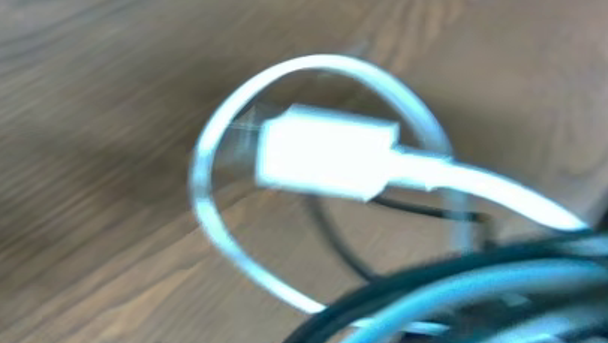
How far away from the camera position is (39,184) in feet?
0.970

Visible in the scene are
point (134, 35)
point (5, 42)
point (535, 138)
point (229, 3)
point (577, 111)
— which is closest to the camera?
point (5, 42)

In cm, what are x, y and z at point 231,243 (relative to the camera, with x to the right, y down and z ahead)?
(-5.1, 5.0, 33.4)

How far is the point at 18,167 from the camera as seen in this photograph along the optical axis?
29.5 centimetres

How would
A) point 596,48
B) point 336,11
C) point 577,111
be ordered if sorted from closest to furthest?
point 336,11 → point 577,111 → point 596,48

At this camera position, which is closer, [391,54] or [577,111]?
[391,54]

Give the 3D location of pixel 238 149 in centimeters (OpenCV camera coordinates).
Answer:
(-5.1, -1.7, 37.5)

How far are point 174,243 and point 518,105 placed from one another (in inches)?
15.98

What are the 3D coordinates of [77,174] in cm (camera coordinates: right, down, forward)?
(-15.2, 0.2, 31.0)

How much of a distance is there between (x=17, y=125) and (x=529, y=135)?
0.477m

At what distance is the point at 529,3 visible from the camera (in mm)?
663

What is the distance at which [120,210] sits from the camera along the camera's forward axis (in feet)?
1.021

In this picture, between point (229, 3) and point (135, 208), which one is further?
point (229, 3)

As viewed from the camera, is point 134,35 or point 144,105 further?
point 134,35

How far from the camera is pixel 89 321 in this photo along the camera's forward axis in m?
0.270

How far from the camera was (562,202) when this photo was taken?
1.651 feet

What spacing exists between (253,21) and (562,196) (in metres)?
0.342

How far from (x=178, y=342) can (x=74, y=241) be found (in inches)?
3.60

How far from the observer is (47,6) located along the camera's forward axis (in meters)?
0.363

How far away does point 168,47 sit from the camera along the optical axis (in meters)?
0.393

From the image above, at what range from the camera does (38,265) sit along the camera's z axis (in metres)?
0.272

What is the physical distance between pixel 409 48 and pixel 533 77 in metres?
0.164

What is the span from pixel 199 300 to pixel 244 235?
5.8 cm
